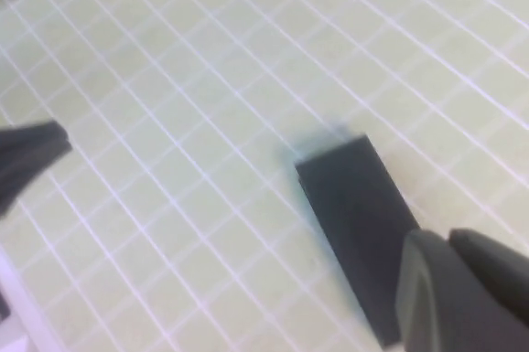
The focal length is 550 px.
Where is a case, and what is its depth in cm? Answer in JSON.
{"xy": [350, 207], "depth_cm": 46.3}
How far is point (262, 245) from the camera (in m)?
0.512
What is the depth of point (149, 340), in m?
0.504
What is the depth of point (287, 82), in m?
0.564
